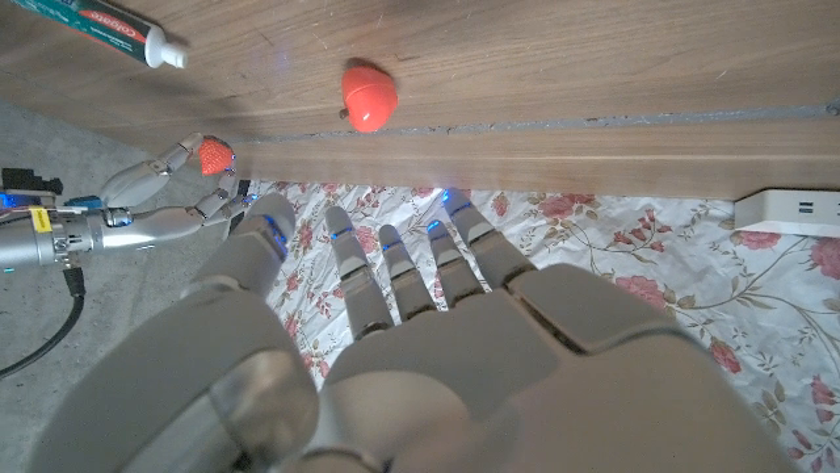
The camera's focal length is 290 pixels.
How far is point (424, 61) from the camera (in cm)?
28.7
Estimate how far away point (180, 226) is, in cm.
38.1
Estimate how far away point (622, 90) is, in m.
0.277
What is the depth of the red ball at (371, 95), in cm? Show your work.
Real size ≈ 5.5 cm
Edges: (343, 95), (397, 95)
Apparent size = 397 − 343 = 54 px
Distance from the camera = focal length × real size ÷ apparent size = 290 × 5.5 ÷ 54 = 29.5 cm
